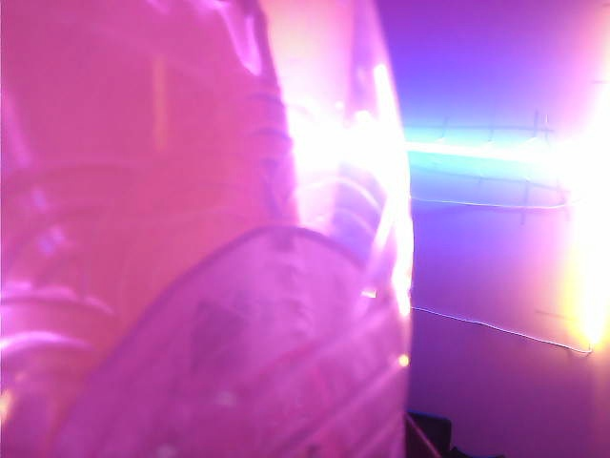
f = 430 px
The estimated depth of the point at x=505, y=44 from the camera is 1.6 meters.
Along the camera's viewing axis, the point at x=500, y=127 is 1.6 meters out.
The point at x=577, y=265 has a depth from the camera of 1.5 meters.
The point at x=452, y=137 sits 1.6 meters from the camera.
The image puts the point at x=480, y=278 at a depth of 1.6 meters.
